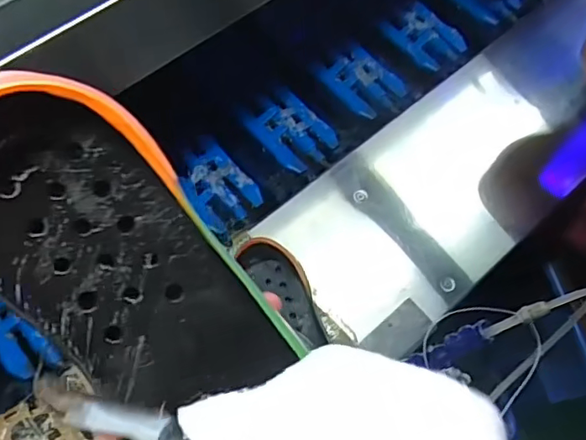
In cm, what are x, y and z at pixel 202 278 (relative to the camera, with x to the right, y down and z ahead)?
(-4.2, 2.7, 25.3)

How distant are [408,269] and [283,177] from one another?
454 mm

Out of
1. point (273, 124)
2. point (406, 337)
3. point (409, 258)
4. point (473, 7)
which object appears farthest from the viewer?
point (409, 258)

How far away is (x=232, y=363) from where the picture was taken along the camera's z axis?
0.26m

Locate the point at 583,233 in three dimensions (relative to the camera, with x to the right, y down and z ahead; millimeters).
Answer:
(454, 22, 856)

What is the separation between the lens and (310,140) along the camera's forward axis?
769mm

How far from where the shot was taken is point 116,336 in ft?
0.80

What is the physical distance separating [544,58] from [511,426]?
99.0 cm

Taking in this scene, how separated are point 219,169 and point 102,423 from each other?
1.844 ft

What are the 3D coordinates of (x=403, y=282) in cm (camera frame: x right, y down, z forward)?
(25.1, 14.2, 125.0)

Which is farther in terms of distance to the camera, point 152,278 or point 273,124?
point 273,124

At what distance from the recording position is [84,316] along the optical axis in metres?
0.24

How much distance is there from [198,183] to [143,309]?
494 millimetres

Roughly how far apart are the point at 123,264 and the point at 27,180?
0.05 m

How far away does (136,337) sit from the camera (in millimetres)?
247

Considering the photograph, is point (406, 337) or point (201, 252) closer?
point (201, 252)

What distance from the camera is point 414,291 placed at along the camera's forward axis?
1.23 meters

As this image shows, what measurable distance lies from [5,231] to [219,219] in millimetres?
489

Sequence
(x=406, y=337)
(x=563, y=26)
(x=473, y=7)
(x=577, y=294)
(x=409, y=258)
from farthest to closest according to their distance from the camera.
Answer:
(x=563, y=26) → (x=409, y=258) → (x=473, y=7) → (x=406, y=337) → (x=577, y=294)

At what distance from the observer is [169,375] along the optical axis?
252mm

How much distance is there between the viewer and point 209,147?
75.7 centimetres

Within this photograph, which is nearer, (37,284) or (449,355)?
(37,284)

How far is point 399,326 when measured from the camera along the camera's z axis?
25.20 inches
